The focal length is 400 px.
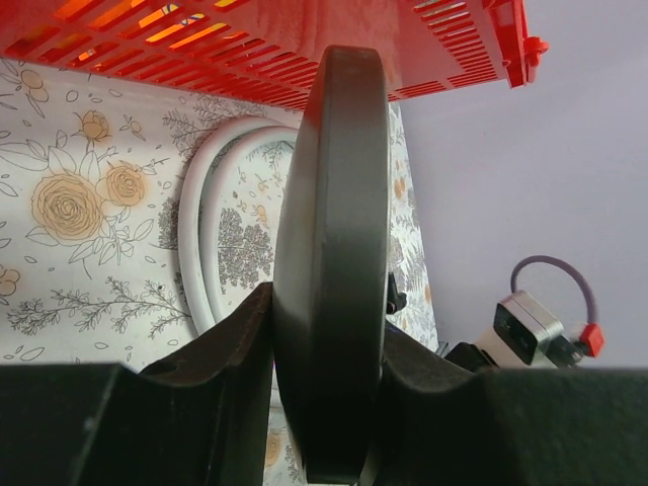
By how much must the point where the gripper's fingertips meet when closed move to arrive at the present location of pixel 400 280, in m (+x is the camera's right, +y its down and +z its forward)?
(0.150, 0.042, 0.550)

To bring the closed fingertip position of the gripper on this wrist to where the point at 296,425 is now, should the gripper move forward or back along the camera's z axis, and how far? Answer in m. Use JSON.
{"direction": "back", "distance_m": 0.061}

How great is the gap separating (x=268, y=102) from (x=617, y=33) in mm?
688

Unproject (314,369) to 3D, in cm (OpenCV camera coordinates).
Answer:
(0.0, 2.4, 7.7)

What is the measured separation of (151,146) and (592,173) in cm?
77.4

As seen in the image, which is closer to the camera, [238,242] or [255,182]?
[238,242]

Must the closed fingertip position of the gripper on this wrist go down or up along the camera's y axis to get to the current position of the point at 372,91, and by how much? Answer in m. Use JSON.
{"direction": "up", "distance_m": 0.052}

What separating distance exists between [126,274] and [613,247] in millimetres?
824

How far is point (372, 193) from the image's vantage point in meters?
0.077

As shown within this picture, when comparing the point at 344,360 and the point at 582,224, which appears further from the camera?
the point at 582,224

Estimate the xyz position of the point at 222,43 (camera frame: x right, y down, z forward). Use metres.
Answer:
(-0.052, -0.113, 0.218)

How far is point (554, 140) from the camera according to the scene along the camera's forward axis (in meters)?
0.749

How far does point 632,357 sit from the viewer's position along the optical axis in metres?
0.740

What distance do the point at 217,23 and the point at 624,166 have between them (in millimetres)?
791

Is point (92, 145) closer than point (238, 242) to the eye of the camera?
Yes

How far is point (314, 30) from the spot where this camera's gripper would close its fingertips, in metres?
0.150

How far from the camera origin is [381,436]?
2.46 inches

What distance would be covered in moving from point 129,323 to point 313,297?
20.9cm

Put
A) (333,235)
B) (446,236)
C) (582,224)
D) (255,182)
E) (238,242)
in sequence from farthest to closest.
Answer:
(446,236) > (582,224) > (255,182) > (238,242) > (333,235)

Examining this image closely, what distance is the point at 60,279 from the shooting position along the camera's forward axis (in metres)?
0.215

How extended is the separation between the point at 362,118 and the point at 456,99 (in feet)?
2.755

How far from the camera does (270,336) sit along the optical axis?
4.48 inches

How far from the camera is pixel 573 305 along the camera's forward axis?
2.528 ft

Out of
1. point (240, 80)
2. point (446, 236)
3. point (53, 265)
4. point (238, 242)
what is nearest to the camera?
point (53, 265)

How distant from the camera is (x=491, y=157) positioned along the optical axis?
2.640 ft

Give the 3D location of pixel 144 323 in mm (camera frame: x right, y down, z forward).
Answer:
(-111, 50, 256)

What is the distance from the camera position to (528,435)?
31 millimetres
